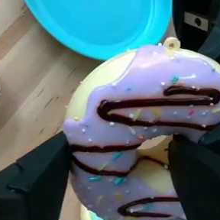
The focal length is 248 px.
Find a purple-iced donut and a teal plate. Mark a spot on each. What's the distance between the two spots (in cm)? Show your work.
Purple-iced donut: pixel (161, 92), depth ~ 8.7 cm
Teal plate: pixel (92, 1), depth ~ 29.7 cm
Gap across the image ~ 12.3 cm
Depth gap = 29.7 - 8.7 = 21.0 cm
Distance = sqrt(gap across the image**2 + depth gap**2) = sqrt(12.3**2 + 21.0**2) = 24.3 cm
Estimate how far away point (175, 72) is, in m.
0.086
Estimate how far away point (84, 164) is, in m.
0.097
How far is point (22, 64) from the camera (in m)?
0.256
